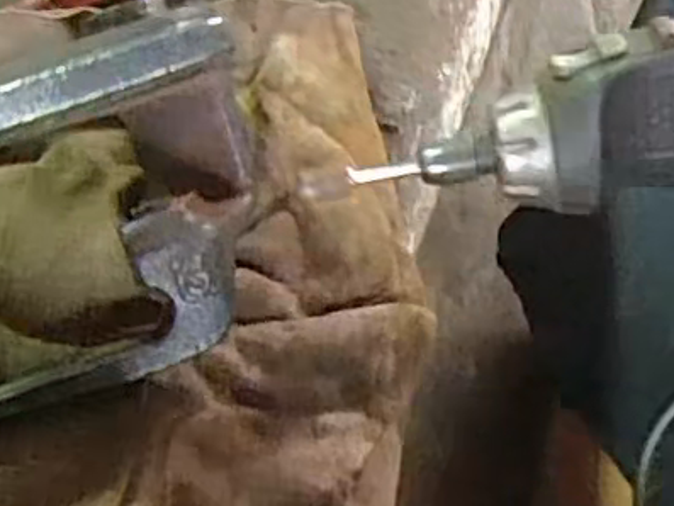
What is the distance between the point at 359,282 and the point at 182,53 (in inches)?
3.41

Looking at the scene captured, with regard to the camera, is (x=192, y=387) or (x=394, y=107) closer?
(x=192, y=387)

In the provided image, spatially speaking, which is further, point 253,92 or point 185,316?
point 253,92

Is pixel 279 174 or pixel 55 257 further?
pixel 279 174

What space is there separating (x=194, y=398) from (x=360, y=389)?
41 millimetres

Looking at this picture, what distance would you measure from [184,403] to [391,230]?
0.08m

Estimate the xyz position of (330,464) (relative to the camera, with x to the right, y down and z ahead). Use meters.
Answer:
(-0.002, 0.049, 0.237)

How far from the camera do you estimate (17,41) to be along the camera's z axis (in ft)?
0.91

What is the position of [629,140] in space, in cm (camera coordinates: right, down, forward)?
(6.3, -2.5, 22.1)

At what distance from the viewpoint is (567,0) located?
2.106 feet

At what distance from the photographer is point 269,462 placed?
9.22 inches

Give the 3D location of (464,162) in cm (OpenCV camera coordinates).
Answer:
(2.9, -2.1, 23.2)

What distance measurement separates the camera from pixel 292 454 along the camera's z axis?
23.8cm

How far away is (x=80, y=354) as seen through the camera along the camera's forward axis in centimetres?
24.2

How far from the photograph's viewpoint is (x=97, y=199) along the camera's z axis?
0.25 metres

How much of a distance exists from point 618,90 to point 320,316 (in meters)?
0.09

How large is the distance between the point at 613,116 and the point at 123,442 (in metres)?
0.13

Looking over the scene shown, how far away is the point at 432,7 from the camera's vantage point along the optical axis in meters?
0.33

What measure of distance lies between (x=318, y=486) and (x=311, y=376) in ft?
0.09

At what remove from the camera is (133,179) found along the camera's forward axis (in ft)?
0.85

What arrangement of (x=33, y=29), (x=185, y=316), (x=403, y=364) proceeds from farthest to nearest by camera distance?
(x=33, y=29) → (x=403, y=364) → (x=185, y=316)

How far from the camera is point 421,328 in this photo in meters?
0.26

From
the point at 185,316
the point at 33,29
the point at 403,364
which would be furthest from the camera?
the point at 33,29
